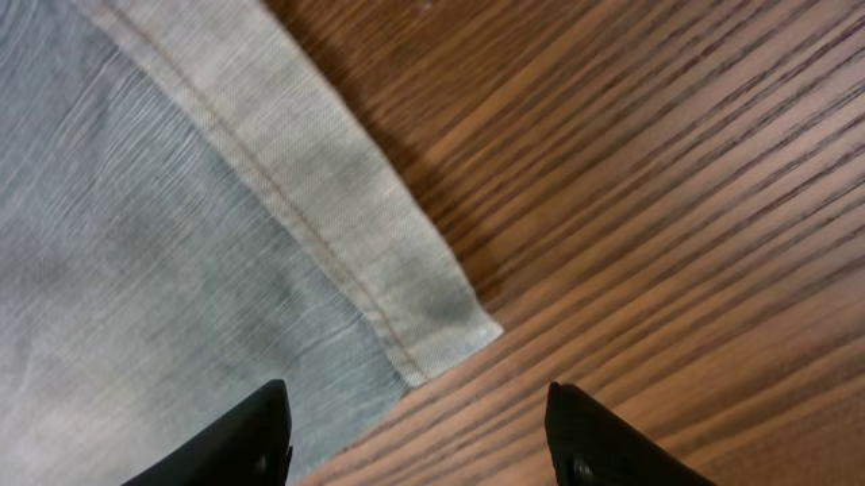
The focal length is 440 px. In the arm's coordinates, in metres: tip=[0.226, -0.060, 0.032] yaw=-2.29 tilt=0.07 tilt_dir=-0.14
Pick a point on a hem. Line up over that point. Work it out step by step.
Hem: at (299, 191)
Where the gripper would land: (433, 314)
Error right in the image ≈ -0.039 m
Error up in the image ≈ 0.035 m
Image right, in the arm's axes = (cos(yaw), sin(yaw)) = (cos(-2.29), sin(-2.29)) = (-0.659, -0.752)
Image up, in the arm's axes = (-sin(yaw), cos(yaw)) = (0.752, -0.659)
Move = error right × image right + error up × image up = -0.039 × (-0.659, -0.752) + 0.035 × (0.752, -0.659) = (0.052, 0.006) m
Goal = tip + move = (0.226, -0.060) + (0.052, 0.006) = (0.278, -0.054) m
Length of the move = √(0.052² + 0.006²) = 0.052 m
Lined up before the move (within 0.02 m)? 0.052 ≥ 0.02, so no
